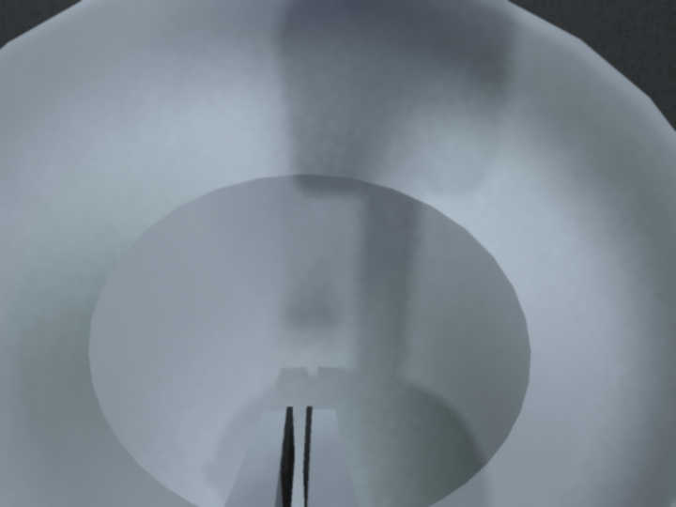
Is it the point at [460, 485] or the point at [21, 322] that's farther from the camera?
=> the point at [460, 485]
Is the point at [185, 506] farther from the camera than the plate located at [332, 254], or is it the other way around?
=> the point at [185, 506]
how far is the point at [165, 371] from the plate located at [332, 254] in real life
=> 6.5 cm
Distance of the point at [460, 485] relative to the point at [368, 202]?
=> 10.9 cm
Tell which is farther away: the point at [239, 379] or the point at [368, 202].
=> the point at [239, 379]
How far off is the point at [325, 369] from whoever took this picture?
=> 17.7 cm
